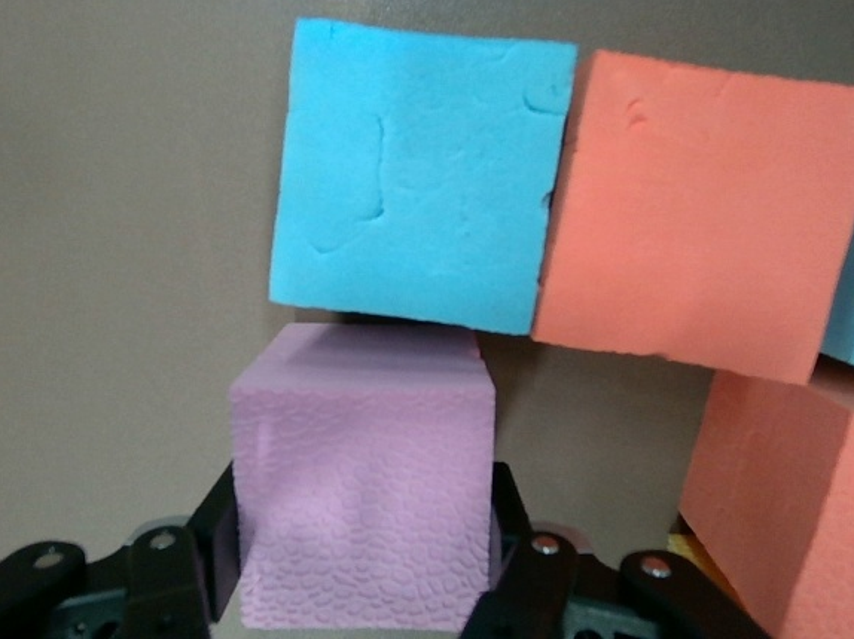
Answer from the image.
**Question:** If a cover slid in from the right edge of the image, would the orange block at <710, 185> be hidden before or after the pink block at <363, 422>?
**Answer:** before

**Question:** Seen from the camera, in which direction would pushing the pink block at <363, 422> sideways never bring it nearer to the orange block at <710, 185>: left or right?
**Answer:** left

